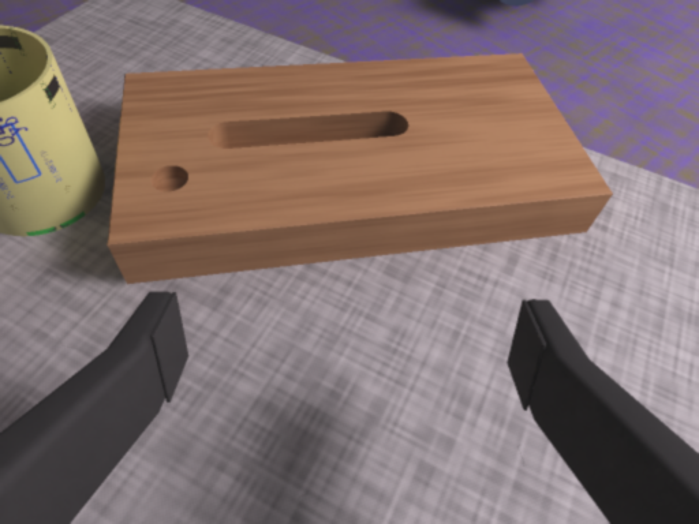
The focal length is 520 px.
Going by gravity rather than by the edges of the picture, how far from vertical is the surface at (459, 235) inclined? 0 degrees.
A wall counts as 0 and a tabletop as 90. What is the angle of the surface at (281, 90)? 90 degrees.
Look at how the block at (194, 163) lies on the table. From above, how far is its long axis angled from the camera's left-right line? 11 degrees.
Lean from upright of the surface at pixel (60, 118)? 0 degrees.
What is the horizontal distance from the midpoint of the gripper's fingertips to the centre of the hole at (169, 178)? 9.0 centimeters.
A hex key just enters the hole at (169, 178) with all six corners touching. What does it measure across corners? 1.2 centimeters.
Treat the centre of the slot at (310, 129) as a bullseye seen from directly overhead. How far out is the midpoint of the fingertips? 9.8 centimeters.
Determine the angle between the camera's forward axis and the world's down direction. 36 degrees.
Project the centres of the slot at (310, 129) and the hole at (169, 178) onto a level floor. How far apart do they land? 5.5 centimeters.
